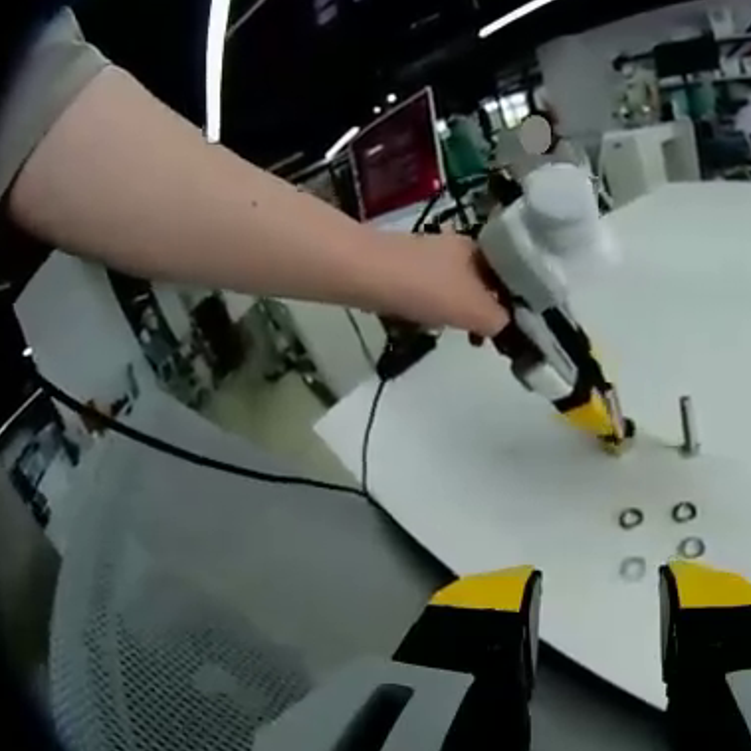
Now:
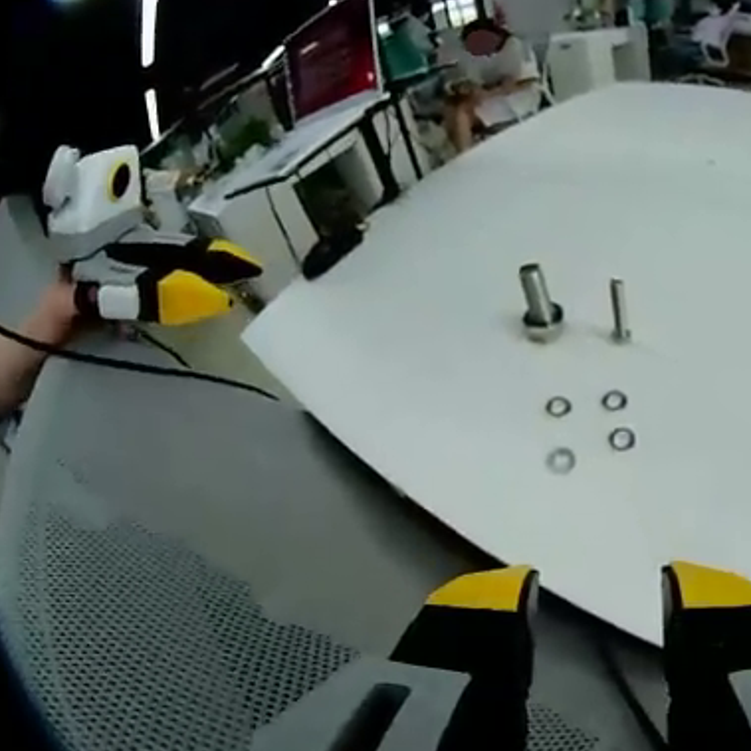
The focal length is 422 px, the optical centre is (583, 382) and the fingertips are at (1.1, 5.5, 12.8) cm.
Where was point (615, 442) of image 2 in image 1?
[685, 550]
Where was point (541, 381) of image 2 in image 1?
[613, 493]
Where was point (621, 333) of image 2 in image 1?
[690, 447]
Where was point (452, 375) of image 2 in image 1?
[526, 485]
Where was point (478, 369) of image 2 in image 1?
[552, 481]
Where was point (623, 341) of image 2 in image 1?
[692, 454]
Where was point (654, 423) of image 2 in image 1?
[722, 531]
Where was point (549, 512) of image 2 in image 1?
[620, 616]
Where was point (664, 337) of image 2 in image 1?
[731, 448]
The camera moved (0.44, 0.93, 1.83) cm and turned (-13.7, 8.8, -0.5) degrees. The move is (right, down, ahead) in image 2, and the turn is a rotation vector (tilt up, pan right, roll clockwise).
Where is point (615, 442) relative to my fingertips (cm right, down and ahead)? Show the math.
In image 1: (685, 550)
Lens distortion: too large to triangulate
Depth by eye ≈ 28.5 cm
Right of the camera = (x - centre x) × depth / focal length = (615 - 583) × 28.5 / 422 = 2.2 cm
Down from the camera = (y - centre y) × depth / focal length = (442 - 382) × 28.5 / 422 = 4.1 cm
From the fingertips = (right, down, depth) - fingertips = (2.2, 4.1, 28.5) - (1.1, 5.5, 12.8) = (1.1, -1.4, 15.7) cm
Between the fingers? no
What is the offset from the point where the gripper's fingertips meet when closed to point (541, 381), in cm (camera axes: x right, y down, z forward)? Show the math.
In image 1: (613, 493)
Lens distortion: small
Corrected for the turn = (613, 493) rotated by (13.7, -8.8, 0.5) degrees = (547, 389)
Parallax in y = 389 - 381 = 8 px, too small to triangulate
Depth by eye ≈ 32.7 cm
Right of the camera = (x - centre x) × depth / focal length = (541 - 583) × 32.7 / 422 = -3.3 cm
Down from the camera = (y - centre y) × depth / focal length = (381 - 382) × 32.7 / 422 = -0.1 cm
From the fingertips = (right, down, depth) - fingertips = (-3.3, -0.1, 32.7) - (1.1, 5.5, 12.8) = (-4.4, -5.6, 19.9) cm
Between the fingers? no
